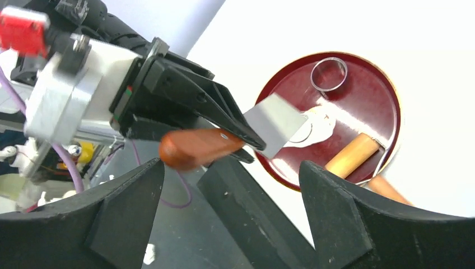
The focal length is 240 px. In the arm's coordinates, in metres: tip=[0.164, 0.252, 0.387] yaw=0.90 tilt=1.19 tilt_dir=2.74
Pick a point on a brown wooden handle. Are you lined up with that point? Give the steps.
Brown wooden handle: at (190, 148)
Where the gripper would land if it went straight down: (344, 183)
Offset right in the image ~ -0.015 m
Offset up in the image ~ 0.008 m
Image right, in the arm's axes = (cos(yaw), sin(yaw)) = (cos(0.90), sin(0.90)) = (0.622, 0.783)
Image up, in the arm's axes = (-sin(yaw), cos(yaw)) = (-0.783, 0.622)
Move = offset right * image right + offset up * image up = -0.015 * (0.622, 0.783) + 0.008 * (-0.783, 0.622) = (-0.016, -0.007) m
New position = tip + move = (0.164, 0.252) + (-0.016, -0.007) = (0.148, 0.245) m
Length of the move = sqrt((-0.016)**2 + (-0.007)**2) = 0.017 m
Lined up (within 0.02 m)? 0.017 < 0.02, so yes
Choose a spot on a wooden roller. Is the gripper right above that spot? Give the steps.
Wooden roller: at (362, 148)
Where the gripper would land if it went straight down: (344, 183)
Offset right in the image ~ 0.040 m
Offset up in the image ~ 0.059 m
Image right, in the arm's axes = (cos(yaw), sin(yaw)) = (cos(0.90), sin(0.90)) = (0.622, 0.783)
Image up, in the arm's axes = (-sin(yaw), cos(yaw)) = (-0.783, 0.622)
Move = offset right * image right + offset up * image up = 0.040 * (0.622, 0.783) + 0.059 * (-0.783, 0.622) = (-0.021, 0.068) m
New position = tip + move = (0.164, 0.252) + (-0.021, 0.068) = (0.143, 0.320) m
Length of the move = sqrt((-0.021)**2 + 0.068**2) = 0.071 m
Lined up (within 0.02 m)? 0.071 >= 0.02, so no
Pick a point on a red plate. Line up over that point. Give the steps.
Red plate: at (367, 101)
Where the gripper would land if it went straight down: (344, 183)
Offset right in the image ~ 0.055 m
Offset up in the image ~ 0.156 m
Image right, in the arm's axes = (cos(yaw), sin(yaw)) = (cos(0.90), sin(0.90)) = (0.622, 0.783)
Image up, in the arm's axes = (-sin(yaw), cos(yaw)) = (-0.783, 0.622)
Move = offset right * image right + offset up * image up = 0.055 * (0.622, 0.783) + 0.156 * (-0.783, 0.622) = (-0.088, 0.140) m
New position = tip + move = (0.164, 0.252) + (-0.088, 0.140) = (0.076, 0.392) m
Length of the move = sqrt((-0.088)**2 + 0.140**2) = 0.165 m
Lined up before moving (within 0.02 m)? 0.165 >= 0.02, so no
